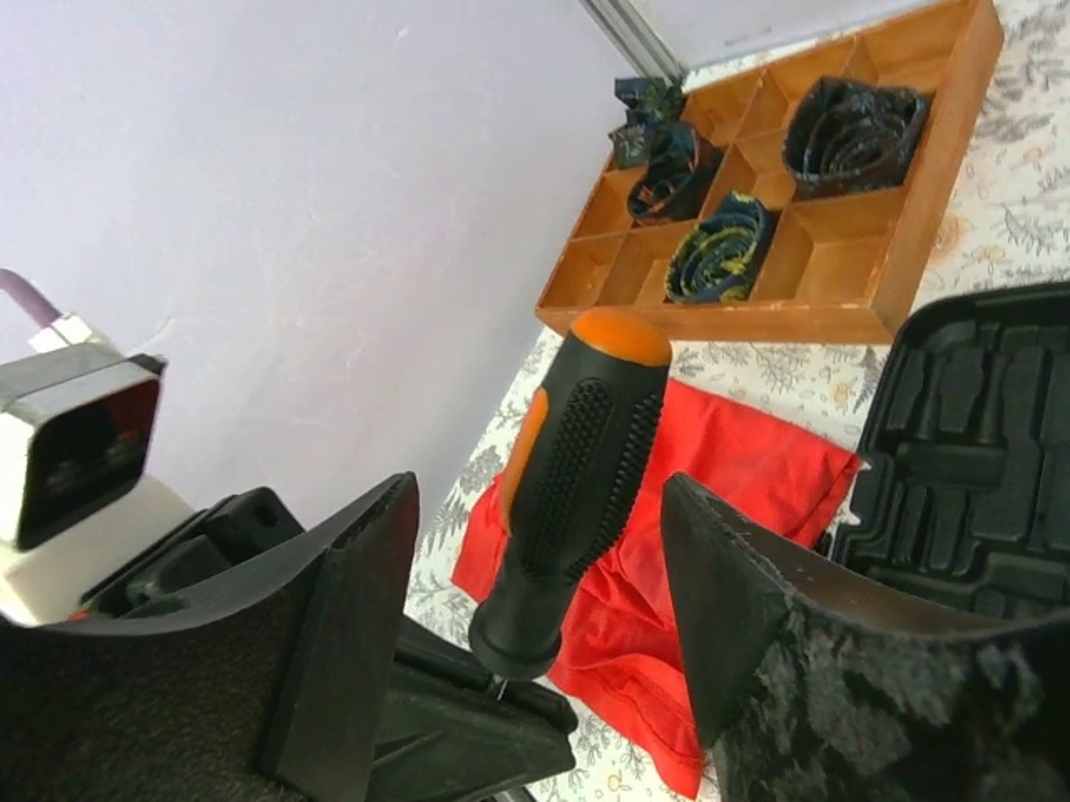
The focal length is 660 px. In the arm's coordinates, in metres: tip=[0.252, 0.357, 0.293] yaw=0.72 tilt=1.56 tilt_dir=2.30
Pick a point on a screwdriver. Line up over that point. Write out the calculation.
Screwdriver: pixel (574, 472)
Spot straight below the gripper: (537, 490)
Gap right in the image ≈ 0.015 m
Gap up in the image ≈ -0.004 m
Image right, in the arm's axes = (cos(yaw), sin(yaw)) = (cos(0.72), sin(0.72)) = (0.752, 0.659)
Image up, in the arm's axes = (-sin(yaw), cos(yaw)) = (-0.659, 0.752)
Move = gap right × image right + gap up × image up = 0.015 × (0.752, 0.659) + (-0.004) × (-0.659, 0.752) = (0.014, 0.007) m
Target = tip + move = (0.252, 0.357) + (0.014, 0.007) = (0.266, 0.364) m
Distance to move = √(0.014² + 0.007²) = 0.016 m
Already lined up (within 0.02 m)? 0.016 < 0.02, so yes
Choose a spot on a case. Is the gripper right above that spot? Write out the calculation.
Case: pixel (845, 263)
Spot straight below the gripper: (537, 490)
Gap right in the image ≈ 0.039 m
Gap up in the image ≈ 0.305 m
Image right, in the arm's axes = (cos(yaw), sin(yaw)) = (cos(0.72), sin(0.72)) = (0.752, 0.659)
Image up, in the arm's axes = (-sin(yaw), cos(yaw)) = (-0.659, 0.752)
Move = gap right × image right + gap up × image up = 0.039 × (0.752, 0.659) + 0.305 × (-0.659, 0.752) = (-0.172, 0.255) m
Target = tip + move = (0.252, 0.357) + (-0.172, 0.255) = (0.080, 0.612) m
Distance to move = √((-0.172)² + 0.255²) = 0.308 m
Lined up (within 0.02 m)? 0.308 ≥ 0.02, so no
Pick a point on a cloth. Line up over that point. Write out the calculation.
Cloth: pixel (786, 477)
Spot straight below the gripper: (537, 490)
Gap right in the image ≈ -0.036 m, ignoring height (the point only appears right of the landing spot because of the viewpoint)
Gap up in the image ≈ 0.141 m
Image right, in the arm's axes = (cos(yaw), sin(yaw)) = (cos(0.72), sin(0.72)) = (0.752, 0.659)
Image up, in the arm's axes = (-sin(yaw), cos(yaw)) = (-0.659, 0.752)
Move = gap right × image right + gap up × image up = -0.036 × (0.752, 0.659) + 0.141 × (-0.659, 0.752) = (-0.120, 0.082) m
Target = tip + move = (0.252, 0.357) + (-0.120, 0.082) = (0.132, 0.439) m
Distance to move = √((-0.120)² + 0.082²) = 0.145 m
Already lined up (within 0.02 m)? 0.145 ≥ 0.02, so no
